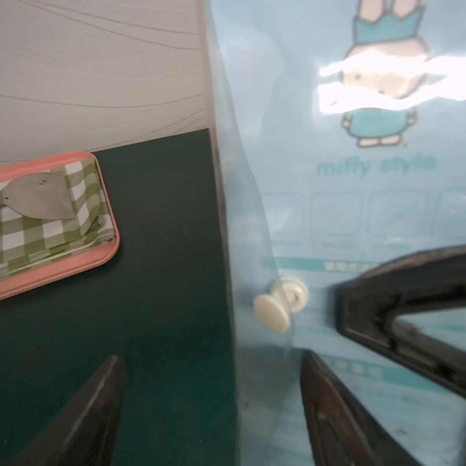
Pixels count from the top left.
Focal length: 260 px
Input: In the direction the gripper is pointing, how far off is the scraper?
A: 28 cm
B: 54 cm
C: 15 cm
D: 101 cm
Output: A
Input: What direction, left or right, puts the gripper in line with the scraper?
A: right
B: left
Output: B
